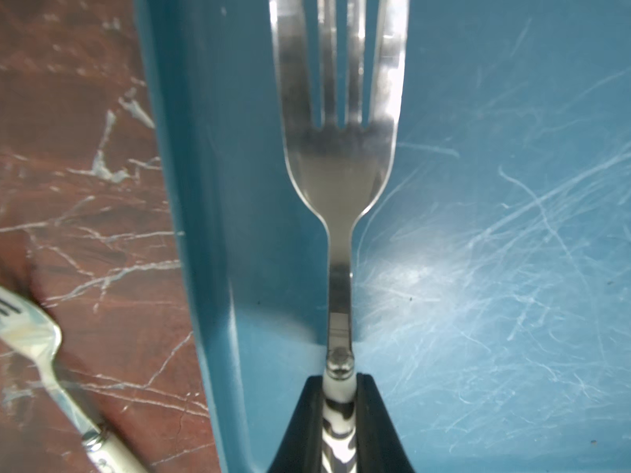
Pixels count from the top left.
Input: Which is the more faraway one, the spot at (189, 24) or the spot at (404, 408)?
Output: spot at (404, 408)
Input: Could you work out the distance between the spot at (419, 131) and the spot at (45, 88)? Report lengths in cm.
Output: 10.8
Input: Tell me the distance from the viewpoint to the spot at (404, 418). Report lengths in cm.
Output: 12.5
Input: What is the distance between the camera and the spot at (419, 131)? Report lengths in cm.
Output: 7.6
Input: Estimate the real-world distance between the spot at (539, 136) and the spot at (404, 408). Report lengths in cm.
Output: 11.8
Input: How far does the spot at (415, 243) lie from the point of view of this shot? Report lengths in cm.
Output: 9.0
